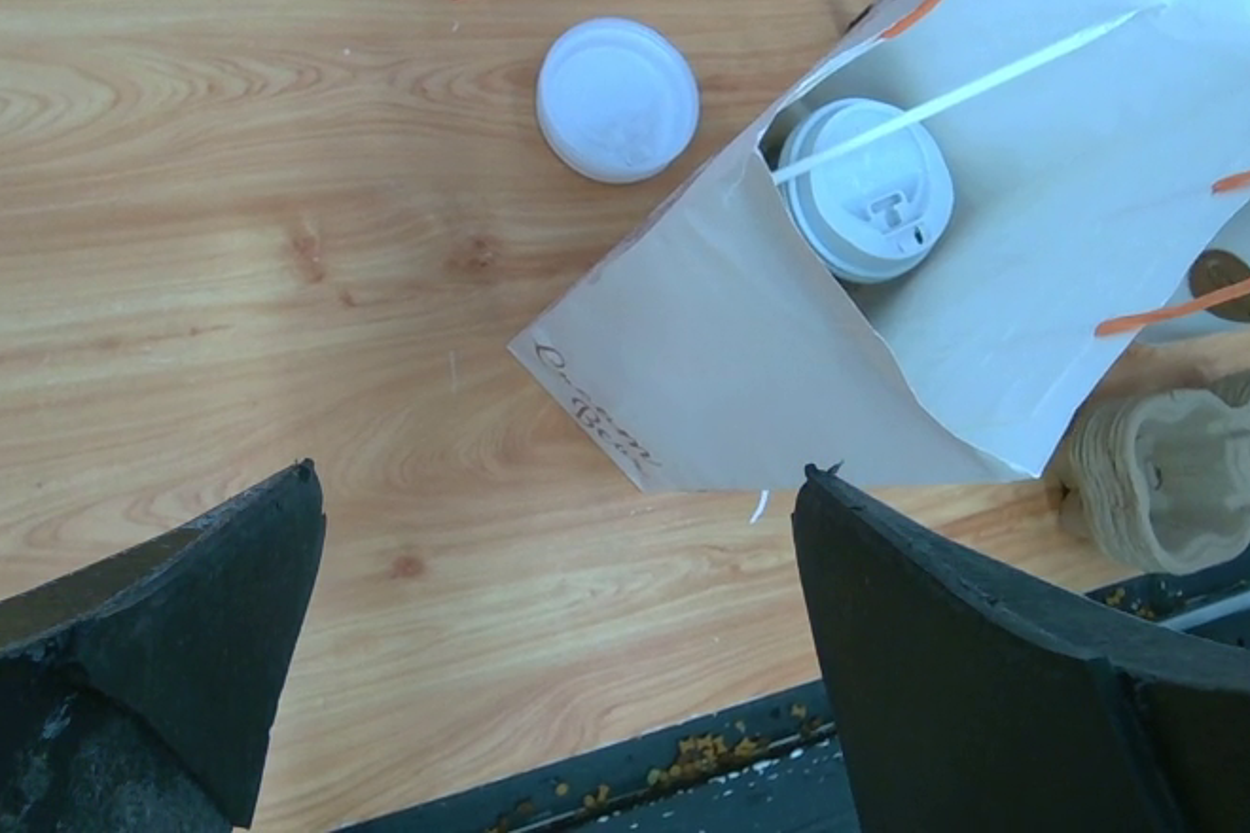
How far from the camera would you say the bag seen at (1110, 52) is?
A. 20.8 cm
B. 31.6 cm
B. 31.6 cm
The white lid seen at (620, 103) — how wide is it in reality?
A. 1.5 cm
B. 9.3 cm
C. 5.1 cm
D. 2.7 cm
B. 9.3 cm
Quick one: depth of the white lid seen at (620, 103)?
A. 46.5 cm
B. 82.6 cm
A. 46.5 cm
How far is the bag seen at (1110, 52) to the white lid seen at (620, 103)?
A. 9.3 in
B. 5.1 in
A. 9.3 in
